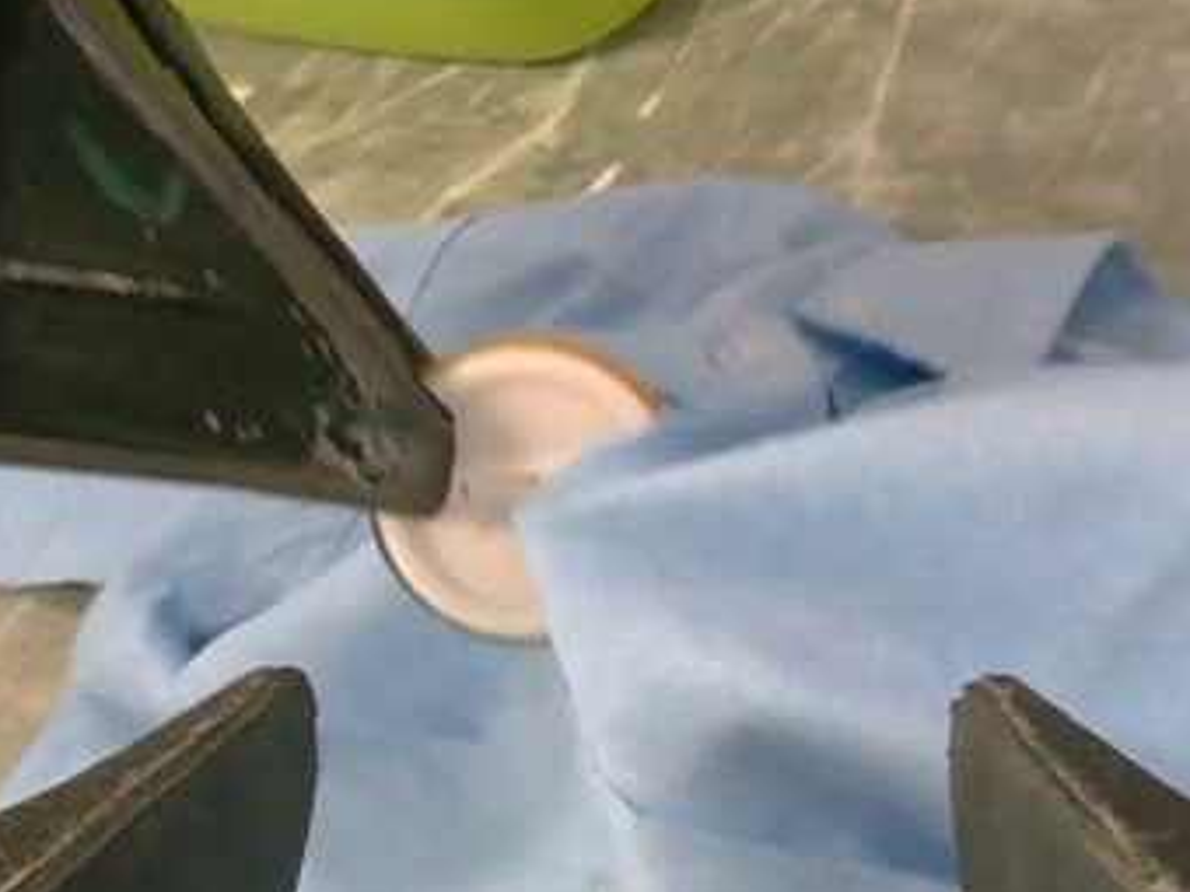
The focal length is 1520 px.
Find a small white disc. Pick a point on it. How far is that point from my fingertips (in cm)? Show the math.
Where the fingertips would meet: at (633, 705), depth ≈ 14.9 cm
Small white disc: at (547, 400), depth ≈ 20.2 cm
Ahead = object depth - fingertip depth = 20.2 - 14.9 = 5.3 cm
Right of the fingertips ≈ -1.4 cm
Down from the fingertips ≈ -3.4 cm
Total distance = √(ahead² + right² + down²) = √(5.3² + (-1.4)² + (-3.4)²) = 6.5 cm
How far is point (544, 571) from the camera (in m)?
0.20
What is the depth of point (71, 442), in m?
0.19
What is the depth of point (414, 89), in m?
0.53
